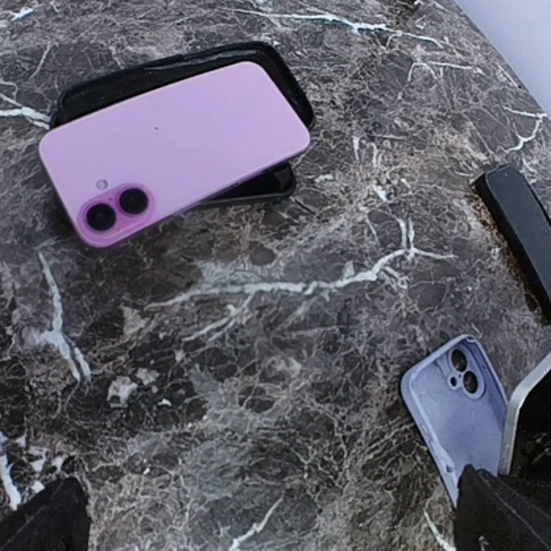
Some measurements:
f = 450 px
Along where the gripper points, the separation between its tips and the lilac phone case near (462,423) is 13.7 centimetres.
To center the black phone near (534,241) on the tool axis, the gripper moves 24.2 centimetres to the right and 3.8 centimetres down.
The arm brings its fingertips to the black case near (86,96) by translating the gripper 10.1 centimetres to the left, 8.1 centimetres up and 18.3 centimetres forward.
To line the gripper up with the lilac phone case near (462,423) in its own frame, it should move 12.6 centimetres to the right and 11.2 centimetres down.
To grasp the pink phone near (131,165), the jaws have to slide left.
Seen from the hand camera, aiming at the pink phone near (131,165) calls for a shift up.
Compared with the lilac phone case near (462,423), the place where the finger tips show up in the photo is lower.
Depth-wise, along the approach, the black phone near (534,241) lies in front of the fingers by 27.6 centimetres.
